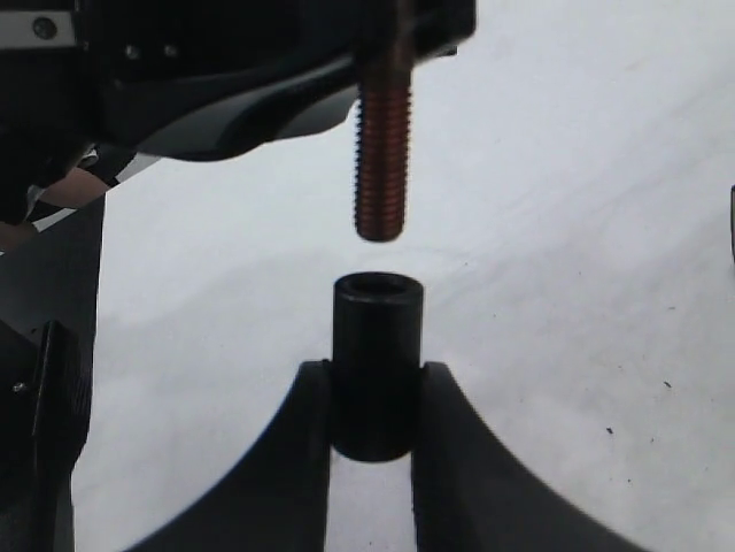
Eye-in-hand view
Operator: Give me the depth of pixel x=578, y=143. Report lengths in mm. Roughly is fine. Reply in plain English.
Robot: Along the camera's viewing axis, pixel x=578, y=143 is 378 mm out.
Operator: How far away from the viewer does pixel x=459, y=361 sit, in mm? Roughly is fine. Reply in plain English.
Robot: The distance from the camera to pixel x=459, y=361 is 297 mm.
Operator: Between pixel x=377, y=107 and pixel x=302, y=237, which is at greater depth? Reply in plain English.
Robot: Between pixel x=302, y=237 and pixel x=377, y=107, the one that lies farther from the camera is pixel x=302, y=237.
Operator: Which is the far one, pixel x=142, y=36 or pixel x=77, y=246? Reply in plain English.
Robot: Between pixel x=142, y=36 and pixel x=77, y=246, the more distant from the lens is pixel x=77, y=246.
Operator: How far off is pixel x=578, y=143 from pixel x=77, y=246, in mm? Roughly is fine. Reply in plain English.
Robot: A string stretched from pixel x=77, y=246 to pixel x=578, y=143 would measure 496 mm.
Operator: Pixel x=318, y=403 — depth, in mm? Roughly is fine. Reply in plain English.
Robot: The camera is separated from pixel x=318, y=403 by 95 mm.
